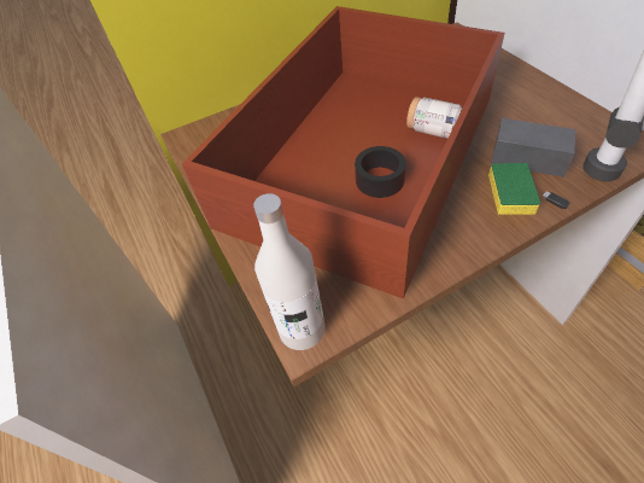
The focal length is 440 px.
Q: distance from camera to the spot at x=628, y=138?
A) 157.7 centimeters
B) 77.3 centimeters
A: B
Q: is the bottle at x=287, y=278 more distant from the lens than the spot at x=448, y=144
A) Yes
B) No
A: B
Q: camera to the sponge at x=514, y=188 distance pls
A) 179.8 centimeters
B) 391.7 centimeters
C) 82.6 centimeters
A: C
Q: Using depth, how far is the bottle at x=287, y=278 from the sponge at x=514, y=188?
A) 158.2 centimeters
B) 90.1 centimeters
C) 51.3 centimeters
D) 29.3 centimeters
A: C
